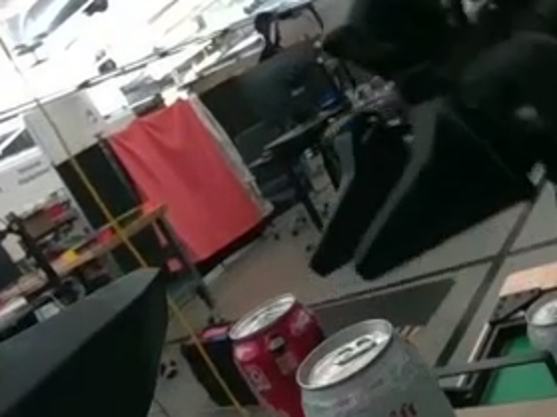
- depth of pixel x=312, y=86: 440.1 centimetres
- distance pixel x=266, y=350 to pixel x=420, y=324: 264.2 centimetres
- nearer item, pixel x=134, y=352 vs pixel x=268, y=408: pixel x=134, y=352
- distance camera to pixel x=402, y=222: 26.7 centimetres
- estimated depth of pixel x=38, y=336: 8.1 centimetres
- pixel x=266, y=350 camera distance: 42.8 centimetres
- pixel x=420, y=324 observed depth: 294.9 centimetres
